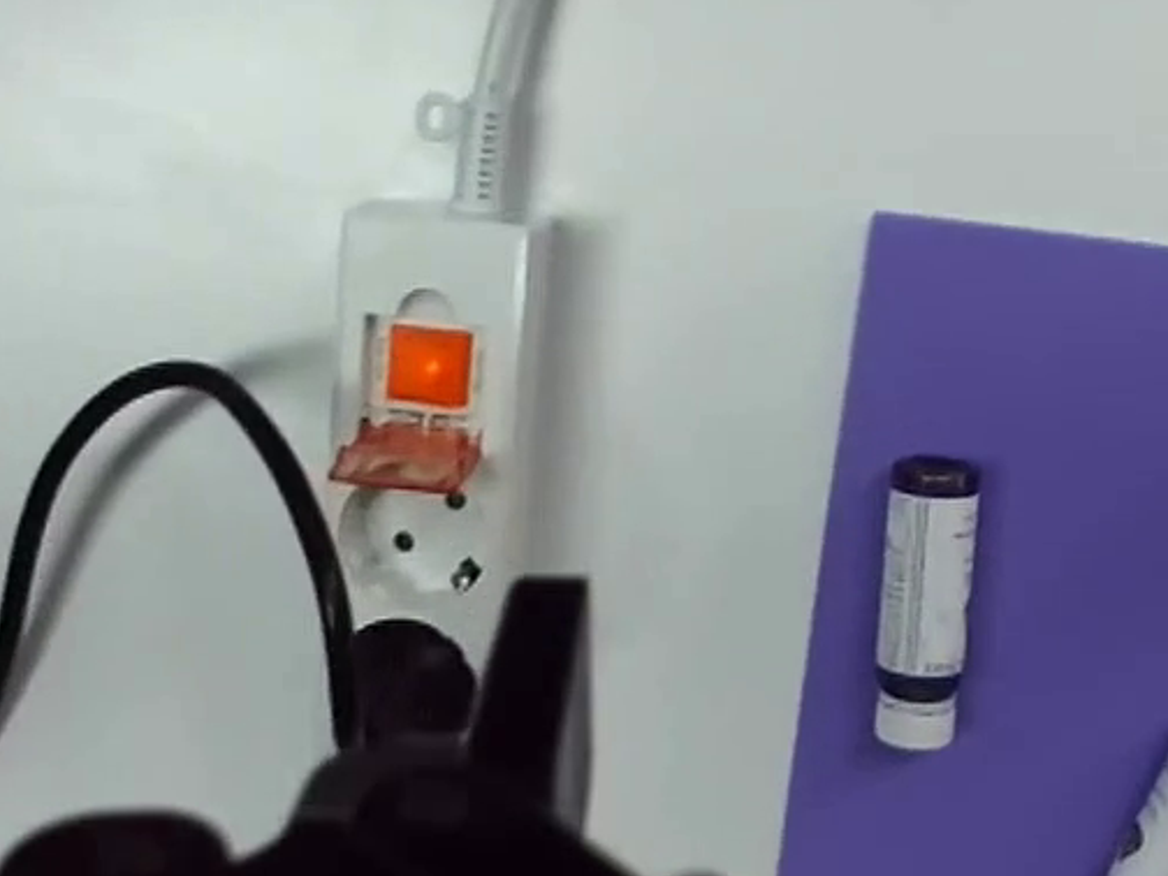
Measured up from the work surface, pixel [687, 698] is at 0 inches.
